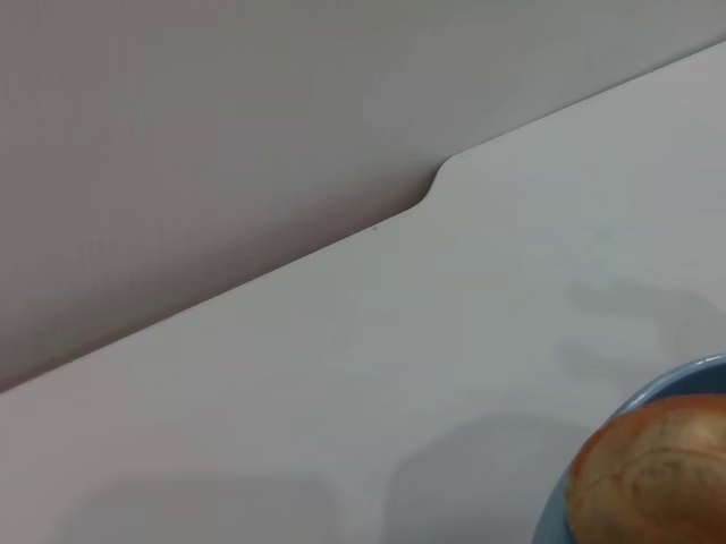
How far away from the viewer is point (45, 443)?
0.285m

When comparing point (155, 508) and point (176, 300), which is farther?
point (176, 300)

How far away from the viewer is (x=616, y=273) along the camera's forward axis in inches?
15.57

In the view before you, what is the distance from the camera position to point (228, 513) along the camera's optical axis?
0.276 meters

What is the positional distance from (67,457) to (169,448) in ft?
0.131

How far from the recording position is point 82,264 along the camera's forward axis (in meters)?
0.308

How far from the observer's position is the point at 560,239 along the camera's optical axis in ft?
1.339

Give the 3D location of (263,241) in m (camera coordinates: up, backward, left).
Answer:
(0.018, -0.378, 0.050)

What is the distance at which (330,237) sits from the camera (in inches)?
16.47

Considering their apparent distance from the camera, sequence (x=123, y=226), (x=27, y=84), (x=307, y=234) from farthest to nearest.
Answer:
(x=307, y=234), (x=123, y=226), (x=27, y=84)

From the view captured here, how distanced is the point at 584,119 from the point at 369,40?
0.229 meters

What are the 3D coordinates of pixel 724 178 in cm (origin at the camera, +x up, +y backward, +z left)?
(6.5, -46.9, -24.8)

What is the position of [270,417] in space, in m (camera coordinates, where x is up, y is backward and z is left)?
(-0.063, -0.306, 0.037)

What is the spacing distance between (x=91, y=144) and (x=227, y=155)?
6.6cm

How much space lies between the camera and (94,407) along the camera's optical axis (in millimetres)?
299

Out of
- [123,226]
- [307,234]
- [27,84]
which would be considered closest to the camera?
[27,84]

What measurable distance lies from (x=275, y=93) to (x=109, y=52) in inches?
3.19

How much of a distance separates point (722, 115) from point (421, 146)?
0.261m

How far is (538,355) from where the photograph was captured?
0.349 meters

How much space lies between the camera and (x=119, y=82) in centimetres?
25.8

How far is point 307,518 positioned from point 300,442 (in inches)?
1.31

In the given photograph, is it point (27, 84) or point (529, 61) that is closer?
point (27, 84)

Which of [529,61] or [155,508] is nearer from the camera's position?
[155,508]
